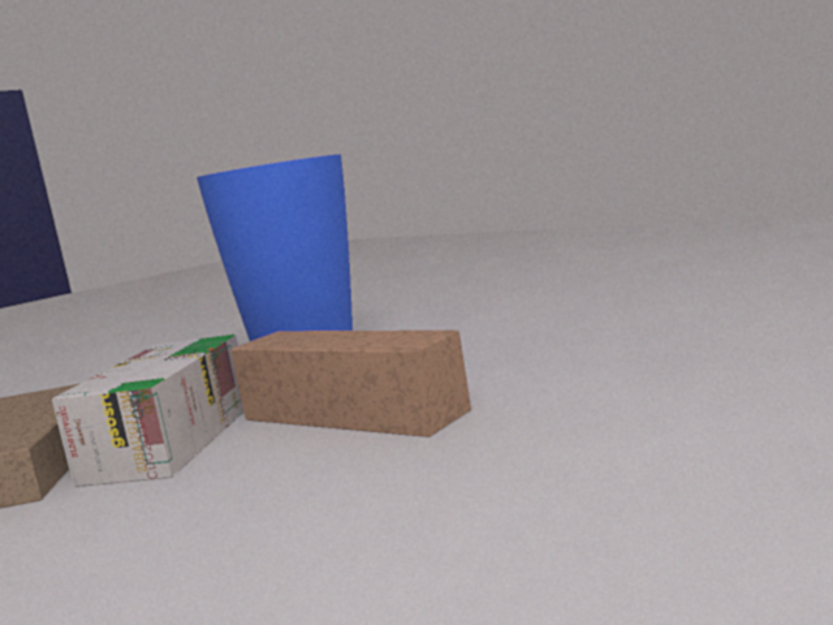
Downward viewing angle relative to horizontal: 11°
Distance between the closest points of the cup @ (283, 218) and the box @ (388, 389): 0.023 m
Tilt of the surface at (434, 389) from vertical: 0°
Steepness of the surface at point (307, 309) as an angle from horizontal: 83°
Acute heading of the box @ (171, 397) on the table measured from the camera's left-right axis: 81°
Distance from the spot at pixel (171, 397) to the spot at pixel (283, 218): 0.127 m
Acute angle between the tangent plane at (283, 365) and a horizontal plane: 90°
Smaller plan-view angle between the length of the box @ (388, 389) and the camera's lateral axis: 36°
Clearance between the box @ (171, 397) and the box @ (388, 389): 0.006 m
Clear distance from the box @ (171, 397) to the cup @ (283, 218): 0.030 m
